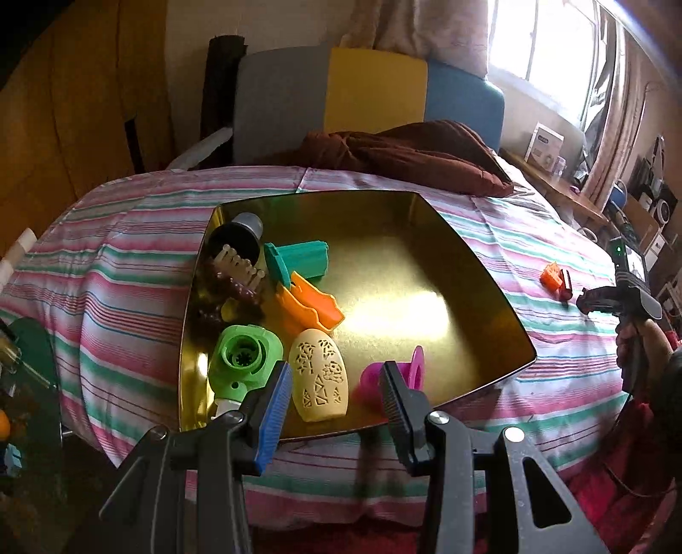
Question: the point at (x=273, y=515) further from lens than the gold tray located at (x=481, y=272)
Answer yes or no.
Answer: No.

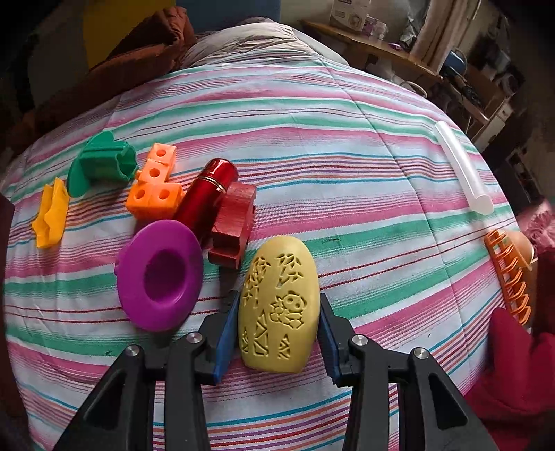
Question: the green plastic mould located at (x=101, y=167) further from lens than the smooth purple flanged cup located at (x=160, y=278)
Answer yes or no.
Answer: Yes.

